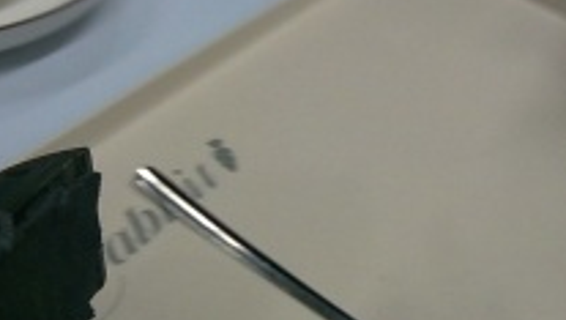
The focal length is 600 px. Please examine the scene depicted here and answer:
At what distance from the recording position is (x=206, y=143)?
0.262 metres

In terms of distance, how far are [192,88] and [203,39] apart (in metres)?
0.044

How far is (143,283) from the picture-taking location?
212 mm

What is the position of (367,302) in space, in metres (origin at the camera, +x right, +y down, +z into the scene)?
(0.031, 0.052, 0.217)

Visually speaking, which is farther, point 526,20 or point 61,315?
point 526,20

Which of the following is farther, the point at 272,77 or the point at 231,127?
the point at 272,77

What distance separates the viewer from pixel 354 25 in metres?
0.338

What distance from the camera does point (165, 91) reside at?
27.6cm

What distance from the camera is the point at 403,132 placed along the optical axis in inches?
11.13

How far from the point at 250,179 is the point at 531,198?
12.8 centimetres

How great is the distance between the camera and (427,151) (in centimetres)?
27.6

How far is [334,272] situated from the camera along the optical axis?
22.4cm

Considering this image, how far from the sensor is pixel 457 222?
0.815ft

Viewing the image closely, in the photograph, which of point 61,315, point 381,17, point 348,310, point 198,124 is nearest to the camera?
point 61,315

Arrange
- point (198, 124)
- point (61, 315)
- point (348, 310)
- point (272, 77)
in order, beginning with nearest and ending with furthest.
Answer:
point (61, 315), point (348, 310), point (198, 124), point (272, 77)

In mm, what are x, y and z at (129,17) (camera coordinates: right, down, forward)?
(-80, -75, 320)

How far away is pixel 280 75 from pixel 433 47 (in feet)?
0.317

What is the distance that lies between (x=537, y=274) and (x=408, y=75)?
0.127 metres

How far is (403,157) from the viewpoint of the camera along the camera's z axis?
0.271m

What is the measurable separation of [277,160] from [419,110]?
0.083 meters

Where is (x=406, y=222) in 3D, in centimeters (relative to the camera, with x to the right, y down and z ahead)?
(5.2, 2.6, 24.5)

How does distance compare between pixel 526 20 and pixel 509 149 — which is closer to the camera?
pixel 509 149
